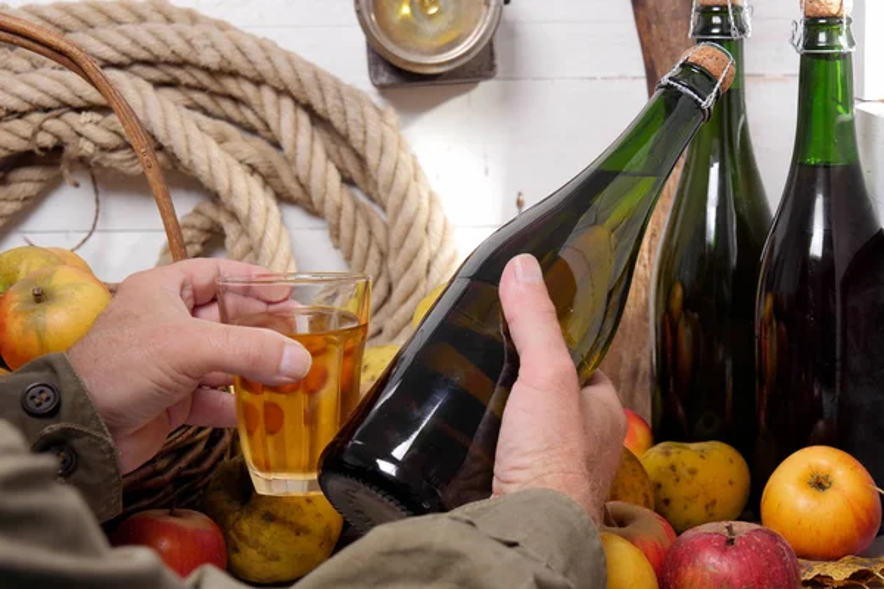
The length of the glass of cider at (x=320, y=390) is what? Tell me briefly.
11 cm.
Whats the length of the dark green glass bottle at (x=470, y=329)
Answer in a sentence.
That's around 30 cm.
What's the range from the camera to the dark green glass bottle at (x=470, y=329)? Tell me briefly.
About 83 cm.
